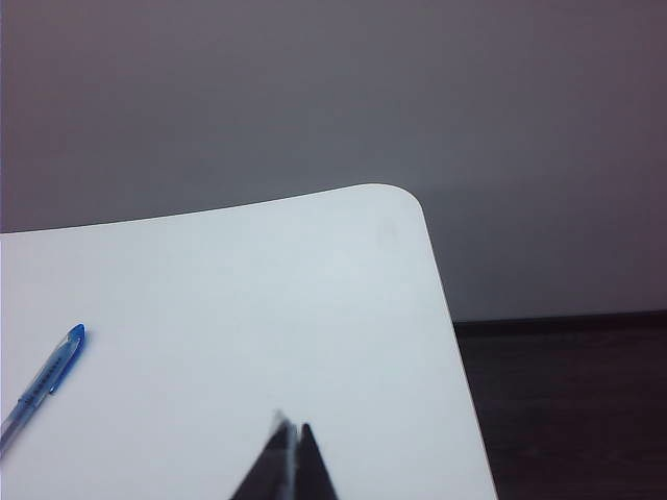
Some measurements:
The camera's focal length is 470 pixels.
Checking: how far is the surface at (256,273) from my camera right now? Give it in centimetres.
40.1 centimetres.
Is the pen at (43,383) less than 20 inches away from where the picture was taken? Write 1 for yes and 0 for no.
1
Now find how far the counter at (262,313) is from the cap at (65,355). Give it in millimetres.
142 millimetres.
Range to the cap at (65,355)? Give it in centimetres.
34.2 centimetres.
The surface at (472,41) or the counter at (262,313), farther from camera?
The surface at (472,41).
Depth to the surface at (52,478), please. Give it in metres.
0.276 metres.
